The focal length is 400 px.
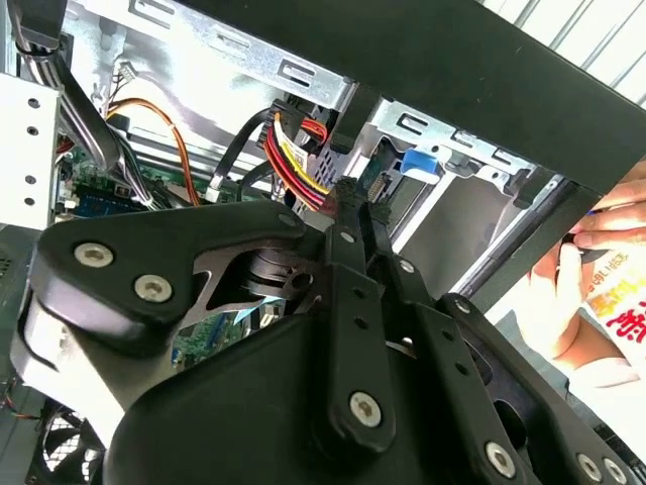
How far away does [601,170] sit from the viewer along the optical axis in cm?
17.1

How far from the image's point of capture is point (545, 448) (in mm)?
83

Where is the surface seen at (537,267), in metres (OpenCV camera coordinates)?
(0.226, 0.028, 0.416)

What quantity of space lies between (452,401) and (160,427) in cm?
5.0

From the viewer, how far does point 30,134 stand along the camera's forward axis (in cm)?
13.5

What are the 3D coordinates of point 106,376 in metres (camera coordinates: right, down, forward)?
(-0.034, 0.022, 0.063)

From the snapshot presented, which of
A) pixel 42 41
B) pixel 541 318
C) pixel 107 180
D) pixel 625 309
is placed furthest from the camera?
pixel 625 309

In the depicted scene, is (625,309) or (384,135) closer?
(384,135)

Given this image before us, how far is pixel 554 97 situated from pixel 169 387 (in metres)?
0.157

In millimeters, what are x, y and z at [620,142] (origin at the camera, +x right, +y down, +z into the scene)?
(124, -40, 164)

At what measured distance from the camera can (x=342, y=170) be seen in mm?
196

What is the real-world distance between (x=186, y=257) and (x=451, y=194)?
222 millimetres

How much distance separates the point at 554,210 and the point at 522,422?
0.123 metres

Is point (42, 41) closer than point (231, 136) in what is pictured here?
Yes

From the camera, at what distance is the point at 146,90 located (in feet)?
0.931

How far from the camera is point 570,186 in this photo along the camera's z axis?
0.583 ft

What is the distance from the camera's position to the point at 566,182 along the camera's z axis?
0.179 metres

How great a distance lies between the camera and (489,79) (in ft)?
0.449

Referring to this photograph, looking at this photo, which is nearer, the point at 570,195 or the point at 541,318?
the point at 570,195

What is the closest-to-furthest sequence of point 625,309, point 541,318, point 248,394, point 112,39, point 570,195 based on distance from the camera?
point 248,394 < point 570,195 < point 112,39 < point 541,318 < point 625,309

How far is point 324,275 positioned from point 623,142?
14.8 centimetres

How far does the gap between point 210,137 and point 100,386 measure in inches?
10.93

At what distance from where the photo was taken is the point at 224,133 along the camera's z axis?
31.5 centimetres
